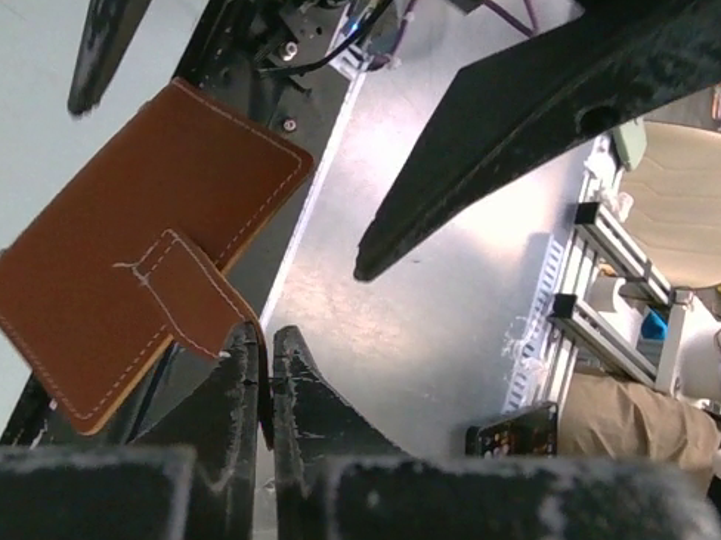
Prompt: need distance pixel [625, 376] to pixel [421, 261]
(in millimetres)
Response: The direct distance between pixel [625, 376] and pixel [421, 261] works out to 433mm.

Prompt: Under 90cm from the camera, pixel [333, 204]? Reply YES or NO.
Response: YES

